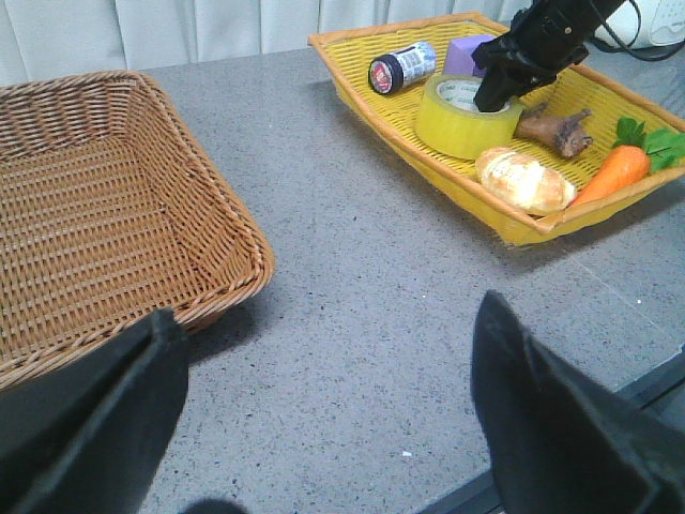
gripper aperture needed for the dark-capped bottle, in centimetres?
Approx. 4.4 cm
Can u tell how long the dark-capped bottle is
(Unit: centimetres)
Approx. 9.4 cm
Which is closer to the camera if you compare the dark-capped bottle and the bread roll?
The bread roll
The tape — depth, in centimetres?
Approx. 55.1 cm
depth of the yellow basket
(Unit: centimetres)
Approx. 47.8 cm
